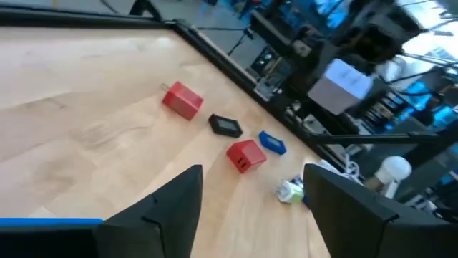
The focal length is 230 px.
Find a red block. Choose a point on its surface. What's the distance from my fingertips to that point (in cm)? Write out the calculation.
Where the fingertips would meet: at (252, 172), depth ≈ 11.0 cm
Red block: at (182, 99), depth ≈ 36.4 cm
Forward = object depth - fingertip depth = 36.4 - 11.0 = 25.4 cm
Right of the fingertips ≈ -8.6 cm
Down from the fingertips ≈ -6.8 cm
Distance = √(forward² + right² + down²) = √(25.4² + (-8.6)² + (-6.8)²) = 27.7 cm
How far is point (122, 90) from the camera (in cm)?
32.9
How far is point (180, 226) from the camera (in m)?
0.07
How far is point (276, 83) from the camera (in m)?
0.70
